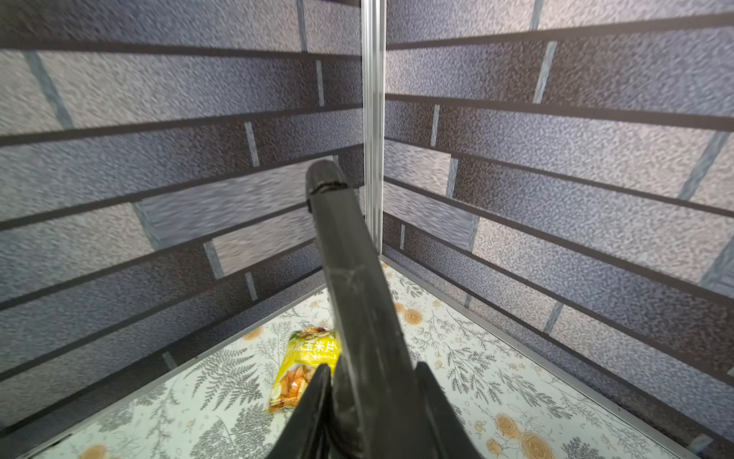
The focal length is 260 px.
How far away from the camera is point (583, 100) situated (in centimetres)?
33.9

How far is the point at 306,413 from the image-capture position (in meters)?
0.07

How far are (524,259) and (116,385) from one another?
2.416 ft

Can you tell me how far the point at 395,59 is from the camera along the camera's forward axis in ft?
1.72

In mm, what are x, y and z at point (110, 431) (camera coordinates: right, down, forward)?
(-373, 267, 367)

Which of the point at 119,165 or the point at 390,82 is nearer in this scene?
the point at 119,165

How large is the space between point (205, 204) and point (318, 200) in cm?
43.9

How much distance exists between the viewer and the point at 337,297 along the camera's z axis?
0.07m

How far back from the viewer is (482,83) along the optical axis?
1.384ft

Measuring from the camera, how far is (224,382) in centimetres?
42.4

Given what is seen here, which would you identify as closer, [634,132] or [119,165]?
[634,132]

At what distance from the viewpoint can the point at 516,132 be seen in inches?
16.09

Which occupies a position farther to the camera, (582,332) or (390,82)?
(390,82)

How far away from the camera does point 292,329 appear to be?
0.51 meters

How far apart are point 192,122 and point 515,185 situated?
20.39 inches

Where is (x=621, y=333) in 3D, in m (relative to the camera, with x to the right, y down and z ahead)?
(0.381, 0.144, 0.389)

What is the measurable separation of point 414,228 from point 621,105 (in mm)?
402
